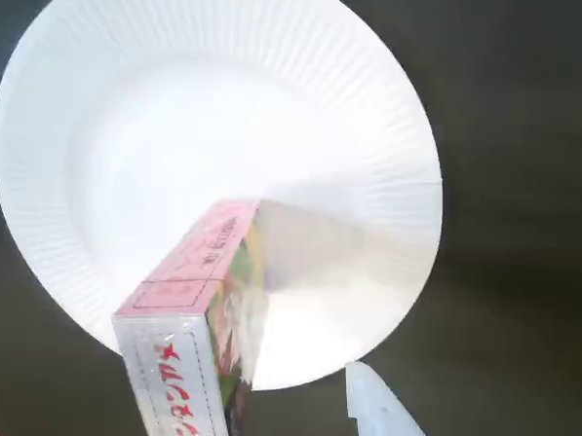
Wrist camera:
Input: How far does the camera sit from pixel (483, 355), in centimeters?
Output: 16.2 centimeters
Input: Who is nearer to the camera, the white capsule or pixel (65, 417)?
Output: I don't see the white capsule anywhere in the frame.
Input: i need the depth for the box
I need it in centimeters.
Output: 6.7 centimeters
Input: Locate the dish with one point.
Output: (175, 112)
